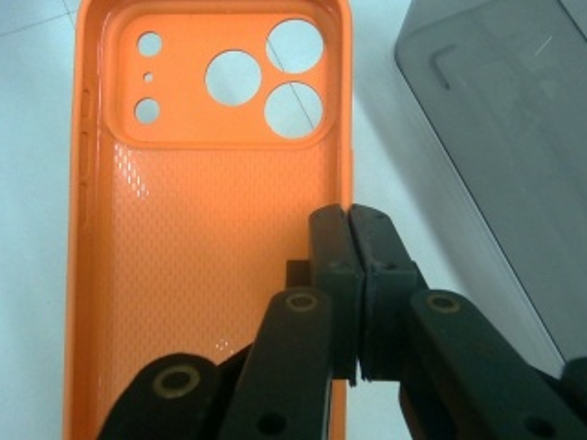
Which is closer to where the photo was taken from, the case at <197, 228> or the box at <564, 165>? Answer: the case
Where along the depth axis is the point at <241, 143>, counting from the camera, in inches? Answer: 4.0 inches
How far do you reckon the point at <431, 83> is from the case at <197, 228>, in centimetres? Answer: 16.5 centimetres
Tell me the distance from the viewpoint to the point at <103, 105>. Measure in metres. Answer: 0.101 metres
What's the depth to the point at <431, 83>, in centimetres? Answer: 20.9 centimetres
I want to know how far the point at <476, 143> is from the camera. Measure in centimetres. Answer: 20.3 centimetres
